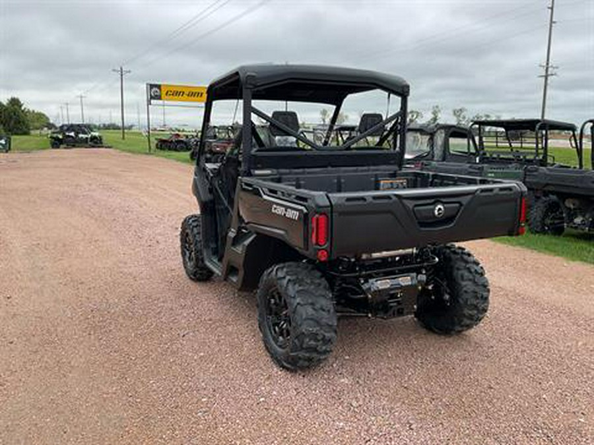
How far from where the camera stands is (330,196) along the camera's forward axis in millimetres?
2980

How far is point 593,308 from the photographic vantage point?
4.90 metres

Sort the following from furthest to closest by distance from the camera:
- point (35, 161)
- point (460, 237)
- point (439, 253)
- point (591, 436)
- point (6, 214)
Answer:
point (35, 161) > point (6, 214) > point (439, 253) > point (460, 237) > point (591, 436)

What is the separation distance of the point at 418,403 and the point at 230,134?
2.76m

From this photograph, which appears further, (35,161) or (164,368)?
(35,161)

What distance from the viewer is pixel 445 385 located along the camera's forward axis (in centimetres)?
336

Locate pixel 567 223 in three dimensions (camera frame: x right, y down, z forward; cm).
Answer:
(433, 2, 817)

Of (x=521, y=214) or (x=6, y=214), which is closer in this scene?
(x=521, y=214)

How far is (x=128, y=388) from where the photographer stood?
3.30m

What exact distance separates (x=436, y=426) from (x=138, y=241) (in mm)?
5406

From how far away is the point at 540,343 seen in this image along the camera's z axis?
405cm

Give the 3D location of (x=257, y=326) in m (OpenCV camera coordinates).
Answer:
(-0.33, 0.87, 4.28)

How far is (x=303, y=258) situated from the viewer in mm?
3904

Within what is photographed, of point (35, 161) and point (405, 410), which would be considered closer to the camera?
point (405, 410)

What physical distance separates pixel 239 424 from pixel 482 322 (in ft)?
8.14

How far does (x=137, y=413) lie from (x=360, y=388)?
140 centimetres

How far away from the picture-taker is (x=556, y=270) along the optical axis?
627 cm

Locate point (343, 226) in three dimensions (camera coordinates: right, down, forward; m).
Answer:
(0.27, 0.02, 2.96)

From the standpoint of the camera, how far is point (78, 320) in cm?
441

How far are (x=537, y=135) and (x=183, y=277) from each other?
7458 mm

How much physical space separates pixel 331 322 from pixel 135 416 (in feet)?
4.32

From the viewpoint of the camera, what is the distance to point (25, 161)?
75.3 ft

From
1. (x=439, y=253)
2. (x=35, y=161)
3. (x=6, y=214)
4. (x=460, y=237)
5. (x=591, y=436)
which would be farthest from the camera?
(x=35, y=161)
